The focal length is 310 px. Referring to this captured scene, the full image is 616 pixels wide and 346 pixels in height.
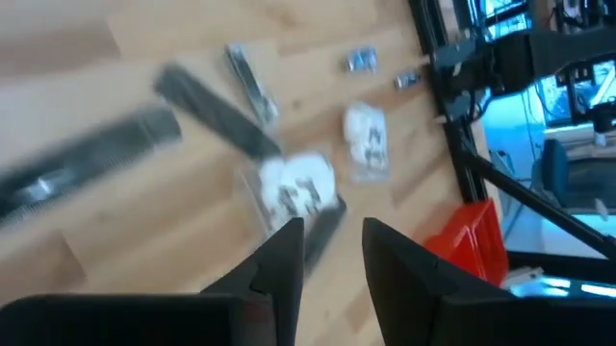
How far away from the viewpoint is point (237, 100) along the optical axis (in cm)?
29.0

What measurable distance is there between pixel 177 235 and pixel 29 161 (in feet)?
0.343

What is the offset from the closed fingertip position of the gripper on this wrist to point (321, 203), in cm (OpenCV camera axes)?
(0.2, 0.8, 20.1)

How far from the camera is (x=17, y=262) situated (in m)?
0.184

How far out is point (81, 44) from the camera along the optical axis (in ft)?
0.697

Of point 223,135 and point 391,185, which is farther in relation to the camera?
point 391,185

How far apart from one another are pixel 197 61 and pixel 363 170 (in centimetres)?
22.8

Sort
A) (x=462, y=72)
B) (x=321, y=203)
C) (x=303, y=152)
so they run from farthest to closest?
(x=462, y=72), (x=303, y=152), (x=321, y=203)

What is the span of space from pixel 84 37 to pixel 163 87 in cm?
5.8

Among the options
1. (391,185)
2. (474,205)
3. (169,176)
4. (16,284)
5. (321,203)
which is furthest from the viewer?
(474,205)

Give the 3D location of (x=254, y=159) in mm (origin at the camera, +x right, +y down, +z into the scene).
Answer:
(-53, -16, 298)

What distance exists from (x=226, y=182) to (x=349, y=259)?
0.185m

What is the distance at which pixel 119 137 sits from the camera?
22.3cm

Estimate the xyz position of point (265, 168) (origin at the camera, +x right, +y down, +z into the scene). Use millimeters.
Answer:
(-40, -7, 281)

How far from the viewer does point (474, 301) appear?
50 millimetres

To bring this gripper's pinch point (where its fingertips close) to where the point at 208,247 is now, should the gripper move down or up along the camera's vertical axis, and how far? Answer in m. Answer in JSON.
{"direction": "down", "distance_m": 0.041}

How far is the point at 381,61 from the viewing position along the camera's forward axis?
17.93 inches

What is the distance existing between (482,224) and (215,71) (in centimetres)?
51.5

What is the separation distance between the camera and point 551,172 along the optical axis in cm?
256.9

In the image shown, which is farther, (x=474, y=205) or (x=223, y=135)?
(x=474, y=205)

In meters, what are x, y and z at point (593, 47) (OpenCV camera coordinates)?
(0.402, -0.182, 0.438)

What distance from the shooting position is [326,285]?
1.149ft

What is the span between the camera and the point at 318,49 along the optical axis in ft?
1.208

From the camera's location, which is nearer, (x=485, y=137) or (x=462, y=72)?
(x=462, y=72)

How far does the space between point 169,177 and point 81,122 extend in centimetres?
6.8

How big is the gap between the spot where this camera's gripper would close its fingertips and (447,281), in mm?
50

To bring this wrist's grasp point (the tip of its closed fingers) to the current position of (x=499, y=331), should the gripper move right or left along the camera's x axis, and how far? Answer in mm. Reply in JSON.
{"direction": "right", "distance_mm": 16}
